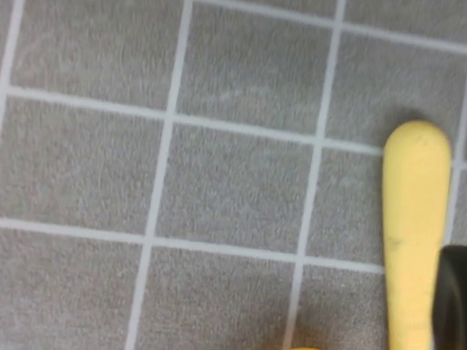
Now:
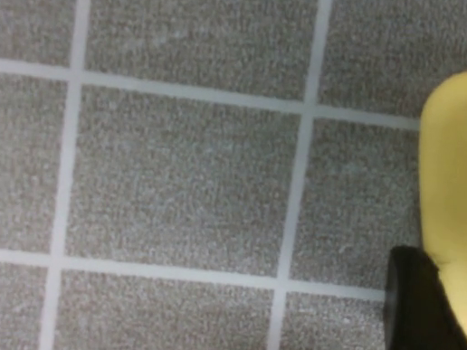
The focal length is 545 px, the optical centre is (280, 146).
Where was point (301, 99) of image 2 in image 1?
[314, 135]
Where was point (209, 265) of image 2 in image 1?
[251, 245]
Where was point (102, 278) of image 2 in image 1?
[179, 252]
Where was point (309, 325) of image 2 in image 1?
[319, 288]
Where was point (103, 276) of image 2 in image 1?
[180, 251]
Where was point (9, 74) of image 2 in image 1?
[127, 114]
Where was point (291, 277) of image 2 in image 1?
[307, 254]
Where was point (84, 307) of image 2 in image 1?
[166, 273]
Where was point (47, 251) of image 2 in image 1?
[143, 233]
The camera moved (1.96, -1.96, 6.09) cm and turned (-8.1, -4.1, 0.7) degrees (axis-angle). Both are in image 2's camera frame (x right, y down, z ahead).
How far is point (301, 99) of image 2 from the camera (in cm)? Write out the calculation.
Same point in image 1: (314, 135)
Lens distortion: small
With the camera's turn undone = (314, 135) rotated by (8.1, 4.1, -0.7) degrees = (354, 56)
Shift in x = 354 - 301 = 53 px
Pixels from centre = 354 - 280 = 74 px
Depth = (focal length × move right - pixels from centre × move ahead) / shift = (545 × 1.96 - 74 × 6.09) / 53 = (1068.2 - 450.66) / 53 = 617.54 / 53 = 11.7 cm
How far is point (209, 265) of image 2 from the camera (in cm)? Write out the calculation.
Same point in image 1: (251, 245)
Lens distortion: small
With the camera's turn undone = (251, 245) rotated by (8.1, 4.1, -0.7) degrees = (291, 167)
Shift in y = 167 - 265 = -98 px
Pixels from centre = 167 - 146 = 21 px
Depth = (focal length × move down - pixels from centre × move ahead) / shift = (545 × (-1.96) - 21 × 6.09) / (-98) = (-1068.2 - 127.89) / (-98) = -1196.09 / (-98) = 12.2 cm
